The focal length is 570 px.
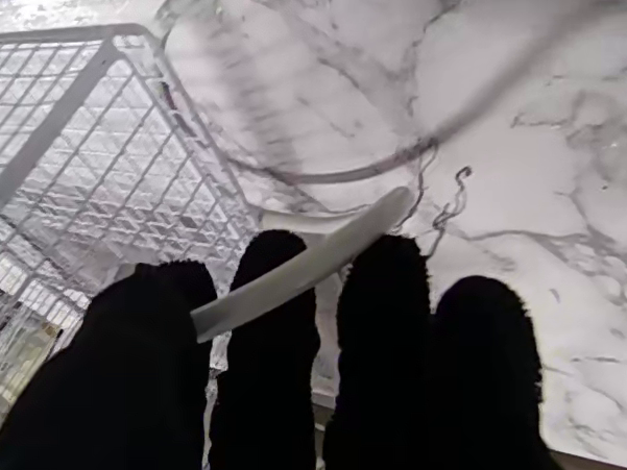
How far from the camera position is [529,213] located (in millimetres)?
215

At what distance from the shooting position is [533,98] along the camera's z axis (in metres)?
0.176

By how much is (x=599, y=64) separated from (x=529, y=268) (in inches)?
3.97

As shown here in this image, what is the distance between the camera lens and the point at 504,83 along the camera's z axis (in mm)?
176

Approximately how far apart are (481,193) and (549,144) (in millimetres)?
35

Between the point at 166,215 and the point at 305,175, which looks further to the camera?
the point at 166,215

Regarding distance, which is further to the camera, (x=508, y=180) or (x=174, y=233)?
(x=174, y=233)

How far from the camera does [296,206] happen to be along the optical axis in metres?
0.279

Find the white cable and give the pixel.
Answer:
(312, 268)

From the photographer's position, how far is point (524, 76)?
0.171 meters

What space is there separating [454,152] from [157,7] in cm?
11.5

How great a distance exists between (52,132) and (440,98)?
119 mm

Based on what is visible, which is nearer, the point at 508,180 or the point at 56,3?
the point at 508,180

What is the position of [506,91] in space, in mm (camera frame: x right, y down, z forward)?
(54, -40, 178)

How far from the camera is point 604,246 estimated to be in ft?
0.700

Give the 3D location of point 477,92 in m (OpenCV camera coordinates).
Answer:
(0.047, -0.041, 0.182)

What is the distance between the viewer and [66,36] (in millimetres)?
194

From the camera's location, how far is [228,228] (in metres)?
0.318
